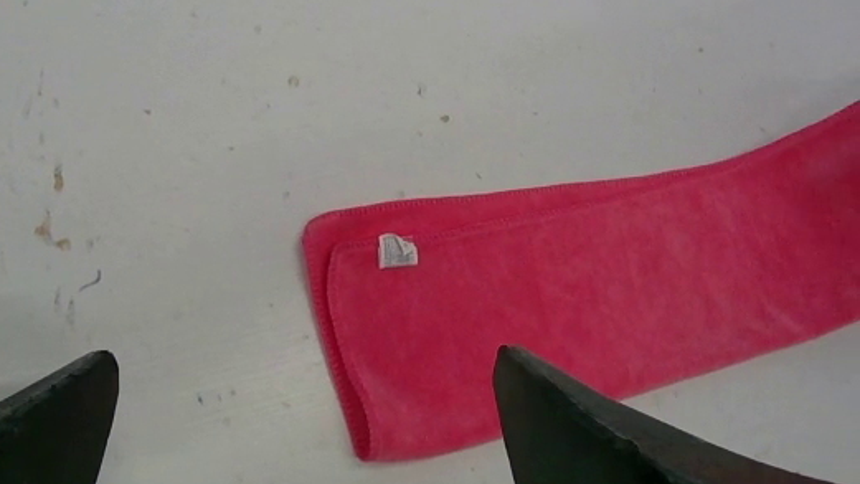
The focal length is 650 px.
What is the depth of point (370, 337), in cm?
37.9
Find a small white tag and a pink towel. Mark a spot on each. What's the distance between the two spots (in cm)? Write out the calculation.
Small white tag: at (400, 251), depth ≈ 40.4 cm
Pink towel: at (649, 281), depth ≈ 43.3 cm
Gap in the image plane ≈ 17.3 cm
Depth gap = 43.3 - 40.4 = 2.9 cm
Total distance = √(gap in the image plane² + depth gap²) = √(17.3² + 2.9²) = 17.5 cm
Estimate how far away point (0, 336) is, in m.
0.34
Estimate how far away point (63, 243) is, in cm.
36.7
